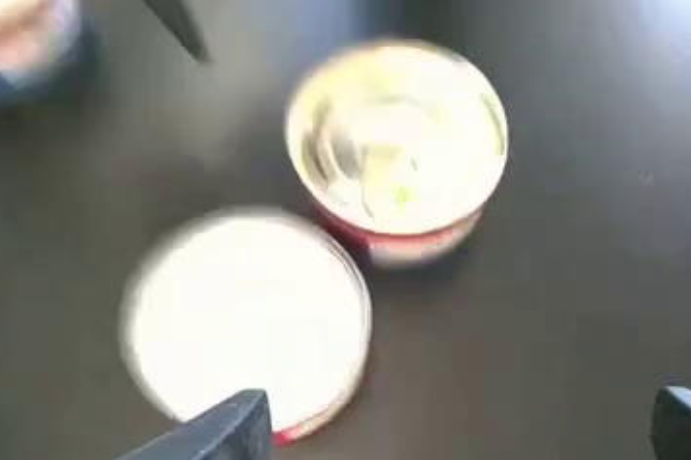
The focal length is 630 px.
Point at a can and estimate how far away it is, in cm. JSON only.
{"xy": [396, 121], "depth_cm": 26.1}
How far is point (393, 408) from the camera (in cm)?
25.8
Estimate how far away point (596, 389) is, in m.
0.266
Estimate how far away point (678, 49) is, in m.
0.340
